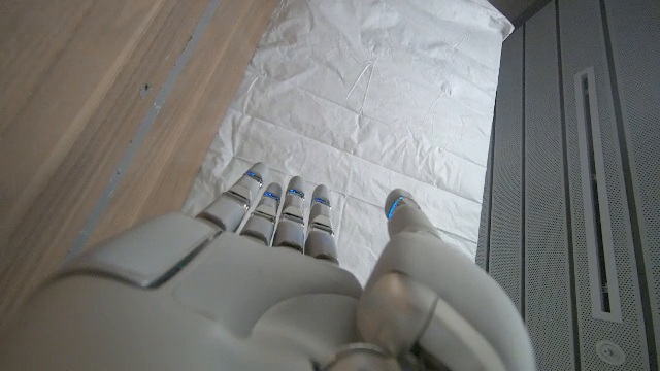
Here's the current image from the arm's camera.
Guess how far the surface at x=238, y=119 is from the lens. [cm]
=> 56.4 centimeters from the camera.
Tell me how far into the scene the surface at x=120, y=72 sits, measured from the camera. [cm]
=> It's roughly 20.0 centimeters from the lens.
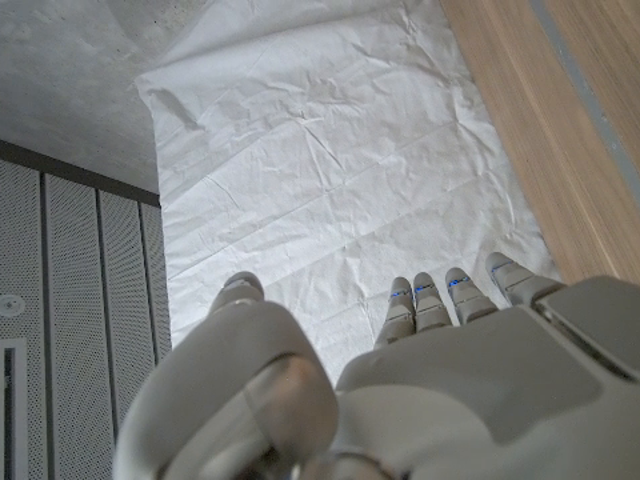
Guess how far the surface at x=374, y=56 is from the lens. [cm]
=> 64.5 centimeters from the camera.
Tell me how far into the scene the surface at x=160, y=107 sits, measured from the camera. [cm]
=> It's roughly 96.8 centimeters from the lens.
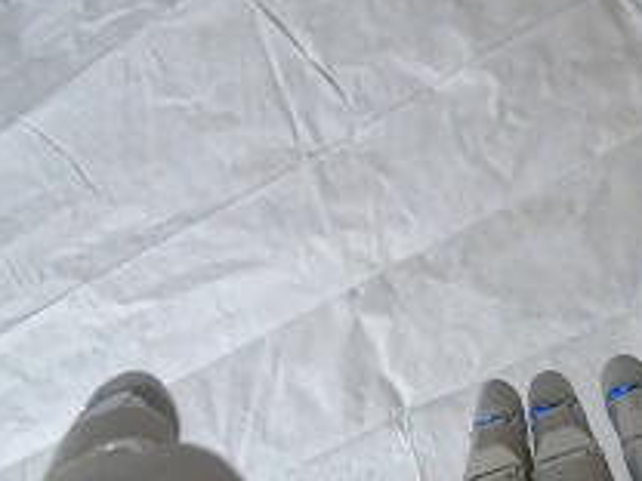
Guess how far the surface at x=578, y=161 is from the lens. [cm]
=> 54.7 centimeters from the camera.
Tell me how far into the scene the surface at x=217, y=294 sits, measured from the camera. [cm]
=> It's roughly 65.5 centimeters from the lens.
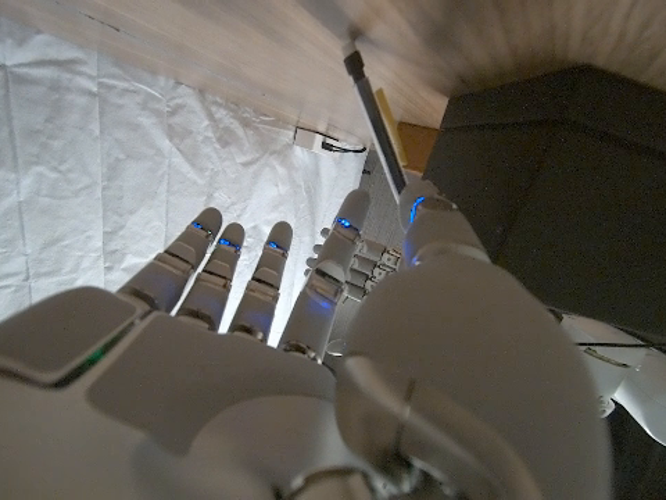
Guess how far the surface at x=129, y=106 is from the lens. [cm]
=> 49.1 centimeters from the camera.
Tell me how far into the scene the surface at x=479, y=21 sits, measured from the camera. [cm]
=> It's roughly 10.2 centimeters from the lens.
